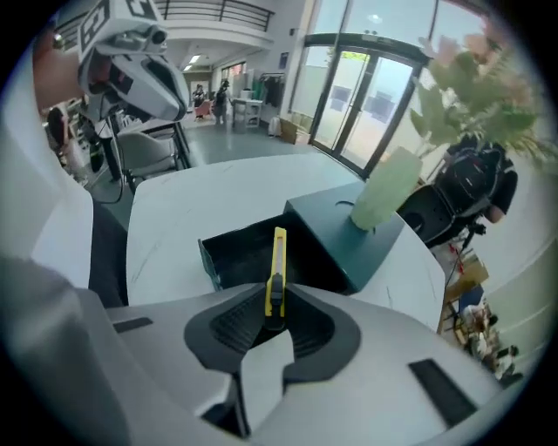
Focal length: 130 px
The photo places the surface at (180, 273) at a depth of 15.7 cm.
The distance of the surface at (284, 316) from the surface at (297, 125) is about 391.7 cm.
Of the pair the surface at (330, 122) and the surface at (297, 125), the one farther out is the surface at (297, 125).
The surface at (330, 122) and the surface at (373, 201) sit about 329.6 cm from each other.
From the camera's viewpoint, the closer of the surface at (179, 229) and the surface at (284, 316) is the surface at (284, 316).
